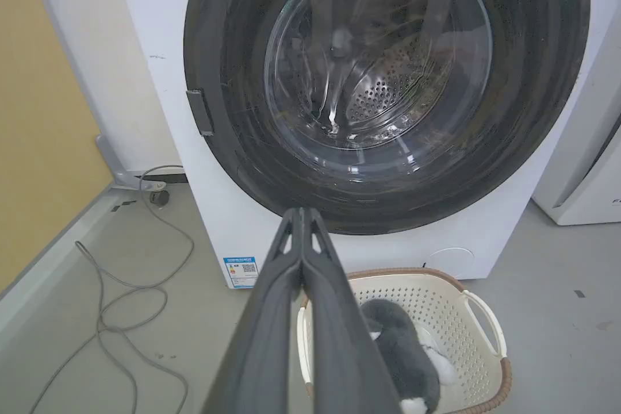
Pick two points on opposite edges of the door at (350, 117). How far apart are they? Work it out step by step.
Real span ≈ 48.3 cm
Edges: (194, 117), (556, 117)
Apparent span = 556 - 194 = 362 px
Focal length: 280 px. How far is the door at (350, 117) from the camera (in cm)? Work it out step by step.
Distance = focal length · real span / apparent span = 280 · 48.3 / 362 = 37.4 cm
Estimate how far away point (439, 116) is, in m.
0.44
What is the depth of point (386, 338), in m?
0.46
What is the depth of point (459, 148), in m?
0.41
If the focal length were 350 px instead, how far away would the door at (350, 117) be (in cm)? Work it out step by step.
Distance = focal length · real span / apparent span = 350 · 48.3 / 362 = 46.7 cm
